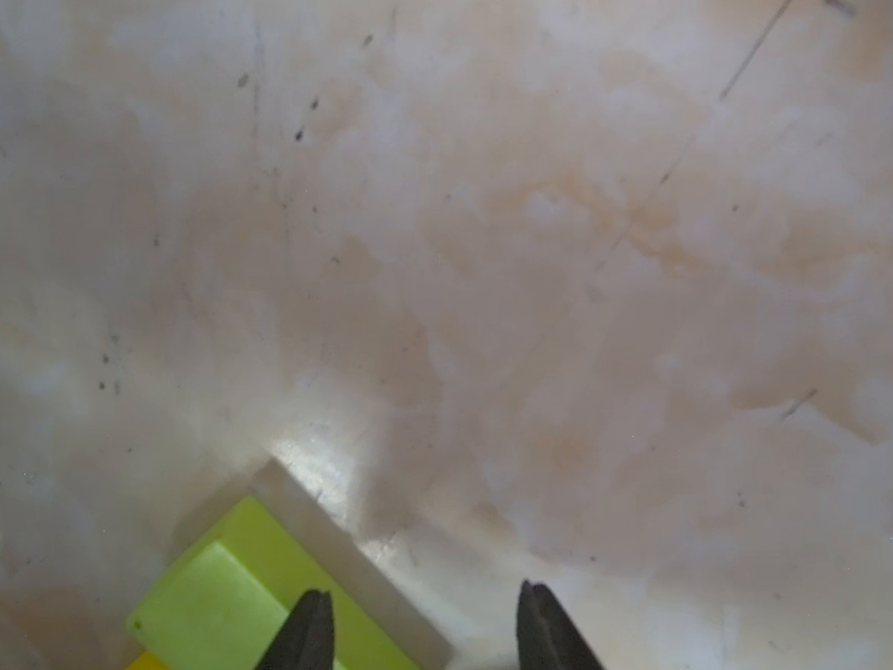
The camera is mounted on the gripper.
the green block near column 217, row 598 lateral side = left
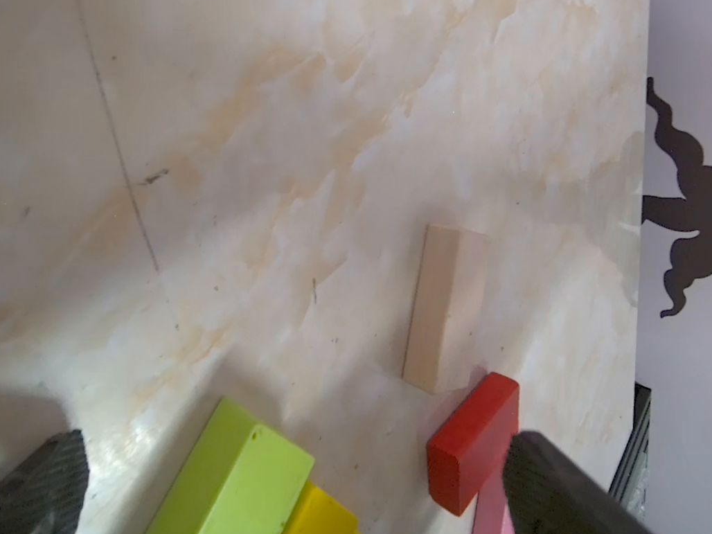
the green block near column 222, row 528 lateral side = left
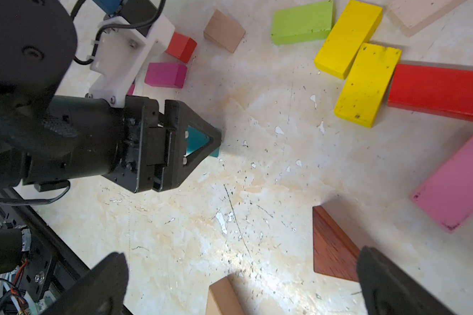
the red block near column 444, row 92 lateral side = right
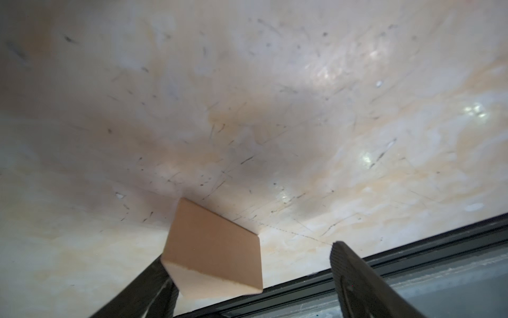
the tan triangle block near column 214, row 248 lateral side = left
